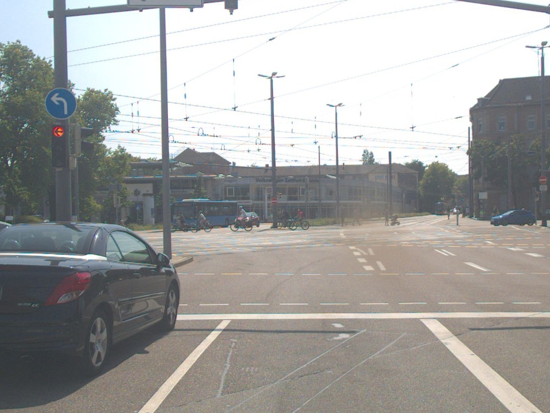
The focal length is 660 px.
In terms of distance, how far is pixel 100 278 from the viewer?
613 centimetres

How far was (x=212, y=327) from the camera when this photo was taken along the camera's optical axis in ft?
29.6

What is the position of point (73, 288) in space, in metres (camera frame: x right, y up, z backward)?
(-1.81, -0.70, -5.97)

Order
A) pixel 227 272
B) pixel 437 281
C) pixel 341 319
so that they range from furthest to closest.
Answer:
pixel 227 272, pixel 437 281, pixel 341 319

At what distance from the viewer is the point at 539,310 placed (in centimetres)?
1054

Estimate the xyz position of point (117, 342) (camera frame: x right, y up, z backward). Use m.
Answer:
(-1.59, -1.31, -6.69)

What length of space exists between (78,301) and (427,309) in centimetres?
639

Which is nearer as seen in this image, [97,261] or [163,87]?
[97,261]

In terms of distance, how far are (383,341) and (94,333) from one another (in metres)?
3.56

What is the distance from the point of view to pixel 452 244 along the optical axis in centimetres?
2972

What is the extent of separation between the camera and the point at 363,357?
6875mm

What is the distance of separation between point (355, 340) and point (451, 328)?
1.65 meters

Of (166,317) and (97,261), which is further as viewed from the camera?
(166,317)

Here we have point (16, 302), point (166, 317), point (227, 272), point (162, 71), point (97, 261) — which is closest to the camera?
point (16, 302)

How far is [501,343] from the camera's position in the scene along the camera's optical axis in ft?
25.6

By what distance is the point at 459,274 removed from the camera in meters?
17.1

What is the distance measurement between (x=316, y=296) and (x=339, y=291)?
1004 mm

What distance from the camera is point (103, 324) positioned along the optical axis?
6324 millimetres

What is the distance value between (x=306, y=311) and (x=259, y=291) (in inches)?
108

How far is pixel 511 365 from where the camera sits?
6661 mm

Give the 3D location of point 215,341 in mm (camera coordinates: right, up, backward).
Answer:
(-717, -1553, -7952)

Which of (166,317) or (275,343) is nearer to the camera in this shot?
(275,343)

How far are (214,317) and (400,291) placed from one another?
4815 millimetres
